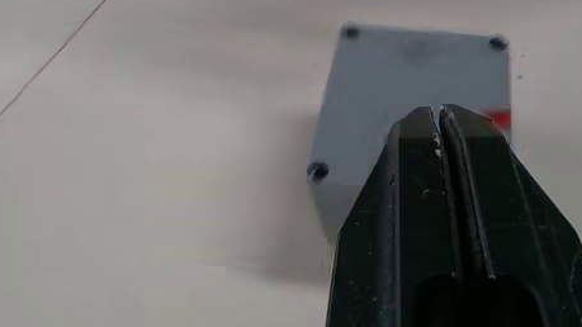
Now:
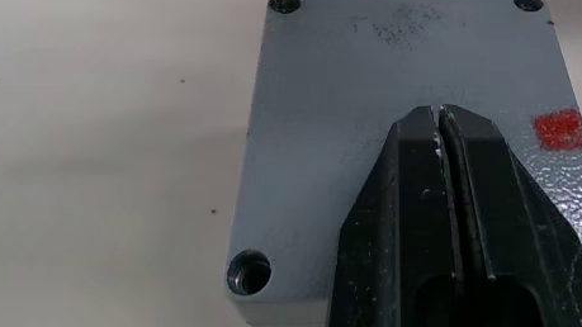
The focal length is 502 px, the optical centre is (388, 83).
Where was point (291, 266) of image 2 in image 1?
[336, 172]
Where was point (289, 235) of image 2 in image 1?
[337, 157]
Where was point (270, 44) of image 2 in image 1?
[337, 58]
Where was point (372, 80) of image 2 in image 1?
[391, 84]
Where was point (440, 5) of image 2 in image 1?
[438, 44]
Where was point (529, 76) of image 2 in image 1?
[482, 91]
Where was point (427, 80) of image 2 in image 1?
[422, 87]
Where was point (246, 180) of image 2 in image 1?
[318, 129]
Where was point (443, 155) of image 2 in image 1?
on the gripper
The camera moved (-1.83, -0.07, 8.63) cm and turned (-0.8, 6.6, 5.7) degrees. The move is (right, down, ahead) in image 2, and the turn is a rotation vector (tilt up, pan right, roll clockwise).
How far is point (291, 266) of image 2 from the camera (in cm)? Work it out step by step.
Match in image 1: (336, 172)
Lens distortion: small
Without the rotation = (336, 172) rotated by (0.8, -6.6, -5.7) degrees = (286, 174)
Disparity in y = 174 - 266 = -92 px
Pixels from centre = 174 - 83 = 91 px
Depth = (focal length * move down - pixels from centre * move ahead) / disparity = (502 * (-0.07) - 91 * 8.63) / (-92) = (-35.14 - 785.33) / (-92) = -820.47 / (-92) = 8.9 cm
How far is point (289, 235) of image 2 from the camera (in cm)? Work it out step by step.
Match in image 1: (337, 157)
Lens distortion: small
Without the rotation = (337, 157) rotated by (0.8, -6.6, -5.7) degrees = (285, 159)
Disparity in y = 159 - 235 = -76 px
Pixels from centre = 159 - 83 = 76 px
Depth = (focal length * move down - pixels from centre * move ahead) / disparity = (502 * (-0.07) - 76 * 8.63) / (-76) = (-35.14 - 655.88) / (-76) = -691.02 / (-76) = 9.1 cm
